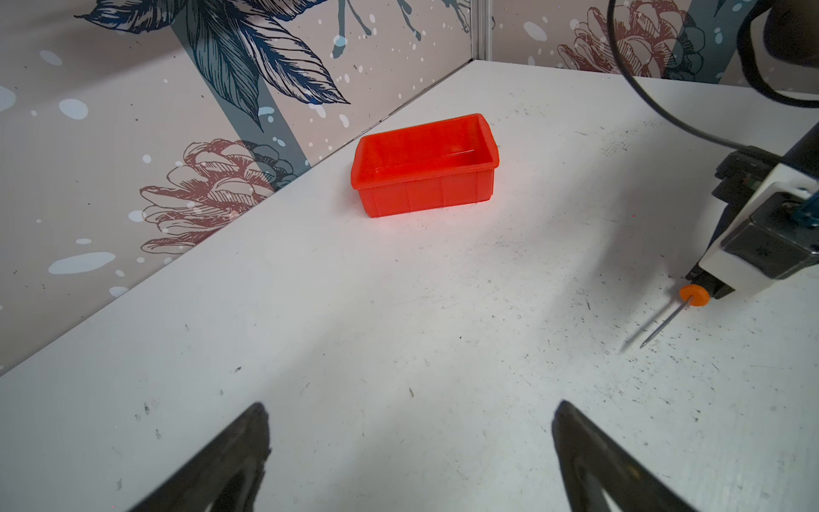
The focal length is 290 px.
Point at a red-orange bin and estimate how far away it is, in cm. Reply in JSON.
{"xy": [423, 155], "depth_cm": 48.6}
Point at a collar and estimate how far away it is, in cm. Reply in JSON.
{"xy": [694, 295], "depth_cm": 25.1}
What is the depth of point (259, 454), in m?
0.089
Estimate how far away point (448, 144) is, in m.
0.471
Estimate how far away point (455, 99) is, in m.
0.630
